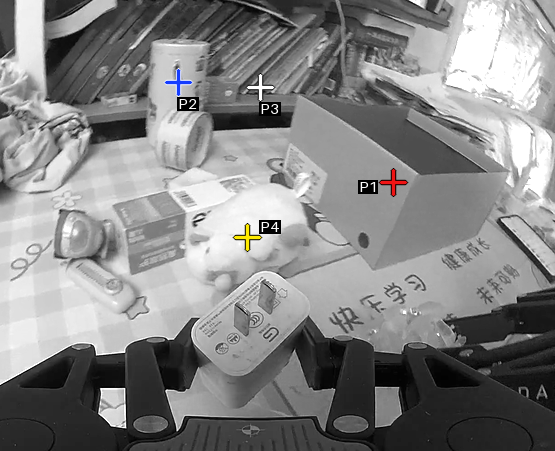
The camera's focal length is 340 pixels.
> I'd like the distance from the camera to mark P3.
Approximately 67.3 cm.
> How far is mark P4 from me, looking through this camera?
Approximately 26.3 cm.
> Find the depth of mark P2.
Approximately 42.7 cm.
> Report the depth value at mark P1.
Approximately 31.5 cm.
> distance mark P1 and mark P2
Approximately 31.2 cm.
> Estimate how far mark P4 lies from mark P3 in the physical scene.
Approximately 50.6 cm.
